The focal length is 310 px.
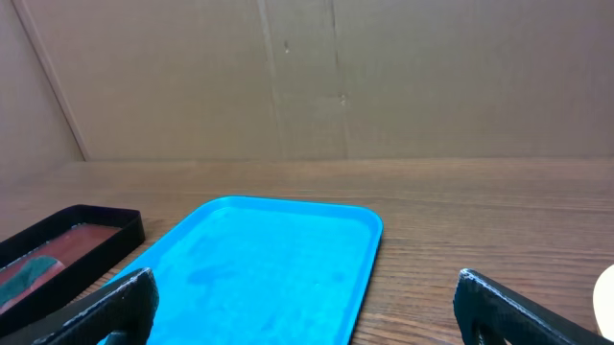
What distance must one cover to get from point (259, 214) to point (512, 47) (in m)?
0.47

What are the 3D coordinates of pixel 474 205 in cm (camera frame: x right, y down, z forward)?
(23.6, 4.7, 42.8)

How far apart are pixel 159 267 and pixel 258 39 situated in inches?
17.46

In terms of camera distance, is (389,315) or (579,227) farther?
(579,227)

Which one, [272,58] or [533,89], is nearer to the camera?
[533,89]

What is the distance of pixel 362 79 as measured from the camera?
571mm

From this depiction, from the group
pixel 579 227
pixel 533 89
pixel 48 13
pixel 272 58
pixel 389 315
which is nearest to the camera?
pixel 389 315

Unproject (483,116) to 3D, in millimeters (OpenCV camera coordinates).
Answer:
(307, -94, 531)

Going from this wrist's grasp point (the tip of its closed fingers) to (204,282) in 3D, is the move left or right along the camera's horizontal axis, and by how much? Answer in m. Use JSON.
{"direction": "left", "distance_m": 0.118}

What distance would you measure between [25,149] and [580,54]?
4.035 ft

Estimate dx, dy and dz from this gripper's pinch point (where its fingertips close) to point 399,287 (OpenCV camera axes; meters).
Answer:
(0.098, 0.085, 0.224)

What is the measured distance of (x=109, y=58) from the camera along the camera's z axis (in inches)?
29.31

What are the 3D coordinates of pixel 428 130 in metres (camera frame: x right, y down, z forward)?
(0.228, -0.075, 0.571)

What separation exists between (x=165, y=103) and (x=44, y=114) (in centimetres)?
40.0

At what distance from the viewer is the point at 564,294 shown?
281mm

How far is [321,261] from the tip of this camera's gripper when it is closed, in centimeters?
28.4

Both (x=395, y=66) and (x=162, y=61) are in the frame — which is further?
(x=162, y=61)

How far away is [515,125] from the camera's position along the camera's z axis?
1.703 feet

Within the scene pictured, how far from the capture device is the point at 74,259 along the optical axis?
0.45 metres

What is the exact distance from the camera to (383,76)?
557mm

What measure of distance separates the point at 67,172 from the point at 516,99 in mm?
1077

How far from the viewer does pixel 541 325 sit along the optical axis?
6.2cm

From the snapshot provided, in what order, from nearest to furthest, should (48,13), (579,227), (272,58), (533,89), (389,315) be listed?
1. (389,315)
2. (579,227)
3. (533,89)
4. (272,58)
5. (48,13)

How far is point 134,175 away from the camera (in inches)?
29.56

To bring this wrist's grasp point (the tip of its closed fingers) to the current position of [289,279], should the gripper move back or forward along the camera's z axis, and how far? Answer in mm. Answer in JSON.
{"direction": "forward", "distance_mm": 255}

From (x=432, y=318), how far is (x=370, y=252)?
0.328 ft

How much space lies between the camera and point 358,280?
13.03 inches
